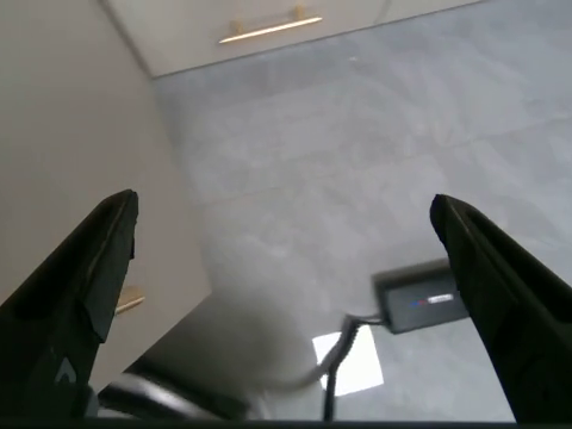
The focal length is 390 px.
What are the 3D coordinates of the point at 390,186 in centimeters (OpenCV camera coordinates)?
(19.9, -5.4, 77.3)

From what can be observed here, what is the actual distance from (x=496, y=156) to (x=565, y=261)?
233 mm

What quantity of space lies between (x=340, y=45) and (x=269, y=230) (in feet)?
1.267

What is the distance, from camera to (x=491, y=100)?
2.620ft

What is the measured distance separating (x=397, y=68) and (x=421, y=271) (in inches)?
15.62

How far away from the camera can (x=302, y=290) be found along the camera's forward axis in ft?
2.465

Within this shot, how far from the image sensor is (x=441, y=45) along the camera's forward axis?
795 millimetres

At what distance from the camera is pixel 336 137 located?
77.0 cm

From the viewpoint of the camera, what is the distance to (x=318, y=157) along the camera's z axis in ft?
2.516

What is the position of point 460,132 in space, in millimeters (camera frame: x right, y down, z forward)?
(339, -160, 791)

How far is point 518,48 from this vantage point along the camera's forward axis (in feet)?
2.653

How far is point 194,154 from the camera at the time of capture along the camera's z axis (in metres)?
0.750

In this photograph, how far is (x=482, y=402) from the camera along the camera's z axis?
74.6cm

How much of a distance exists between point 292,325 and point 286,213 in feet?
0.700

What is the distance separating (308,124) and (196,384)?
54.3 centimetres

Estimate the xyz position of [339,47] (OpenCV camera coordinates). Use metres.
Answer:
(0.102, -0.327, 0.772)

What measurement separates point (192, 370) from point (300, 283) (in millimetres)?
265

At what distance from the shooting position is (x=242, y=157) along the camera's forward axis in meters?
0.756
